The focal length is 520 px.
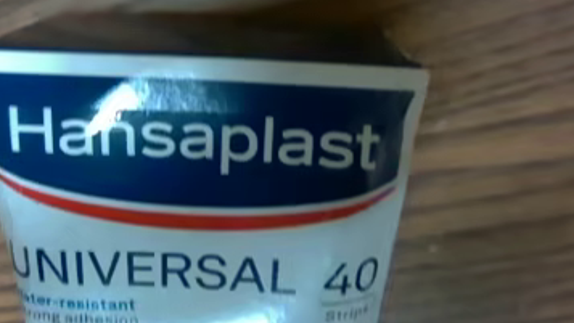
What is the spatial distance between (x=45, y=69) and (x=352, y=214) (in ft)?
0.186

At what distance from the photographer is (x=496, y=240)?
14.2 cm

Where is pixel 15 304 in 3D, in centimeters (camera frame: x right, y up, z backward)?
(-8.1, -4.3, -14.7)

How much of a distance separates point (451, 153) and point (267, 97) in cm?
6.7

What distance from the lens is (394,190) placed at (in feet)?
0.320

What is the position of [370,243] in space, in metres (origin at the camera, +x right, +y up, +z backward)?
(0.015, -0.015, -0.098)

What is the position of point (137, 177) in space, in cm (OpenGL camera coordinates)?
(-2.5, -0.3, -8.6)

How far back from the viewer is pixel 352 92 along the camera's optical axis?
86 millimetres

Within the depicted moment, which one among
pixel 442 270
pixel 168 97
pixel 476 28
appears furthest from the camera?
pixel 442 270

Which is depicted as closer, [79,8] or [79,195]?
[79,195]

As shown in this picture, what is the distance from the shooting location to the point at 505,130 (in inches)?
5.16

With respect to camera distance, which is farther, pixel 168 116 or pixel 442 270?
pixel 442 270

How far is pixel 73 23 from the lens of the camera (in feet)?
0.390

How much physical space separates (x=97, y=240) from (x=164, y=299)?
1.7cm

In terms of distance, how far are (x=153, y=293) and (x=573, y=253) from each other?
112 mm

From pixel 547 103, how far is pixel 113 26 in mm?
104

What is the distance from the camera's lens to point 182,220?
0.089 meters

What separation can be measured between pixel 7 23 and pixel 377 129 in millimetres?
90

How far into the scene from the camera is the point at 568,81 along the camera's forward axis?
0.127 meters

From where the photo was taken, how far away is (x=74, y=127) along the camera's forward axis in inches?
3.25

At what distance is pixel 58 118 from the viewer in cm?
8.2

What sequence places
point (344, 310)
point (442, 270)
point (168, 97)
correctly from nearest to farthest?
point (168, 97), point (344, 310), point (442, 270)
